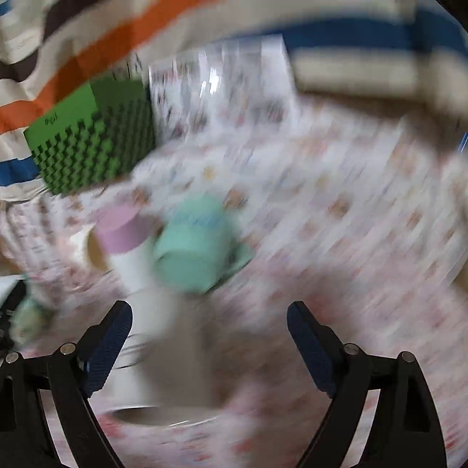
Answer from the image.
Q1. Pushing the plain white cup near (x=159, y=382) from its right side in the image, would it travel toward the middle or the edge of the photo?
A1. the edge

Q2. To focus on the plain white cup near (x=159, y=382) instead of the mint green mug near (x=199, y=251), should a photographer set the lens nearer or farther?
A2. nearer

